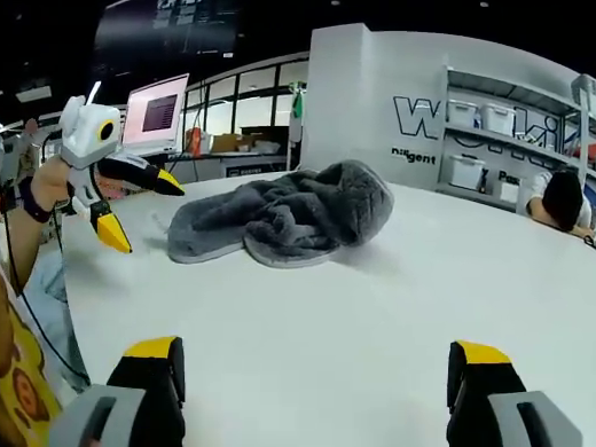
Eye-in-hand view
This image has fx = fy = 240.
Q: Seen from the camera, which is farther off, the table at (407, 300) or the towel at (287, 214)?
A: the towel
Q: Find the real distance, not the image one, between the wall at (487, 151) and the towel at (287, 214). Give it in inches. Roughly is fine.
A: 103in
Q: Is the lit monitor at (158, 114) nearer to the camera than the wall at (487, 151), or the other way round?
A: the lit monitor
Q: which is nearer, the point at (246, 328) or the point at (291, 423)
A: the point at (291, 423)
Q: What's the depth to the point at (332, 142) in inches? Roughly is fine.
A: 105in
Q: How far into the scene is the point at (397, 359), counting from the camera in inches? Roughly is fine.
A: 6in
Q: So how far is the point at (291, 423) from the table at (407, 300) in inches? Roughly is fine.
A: 7in
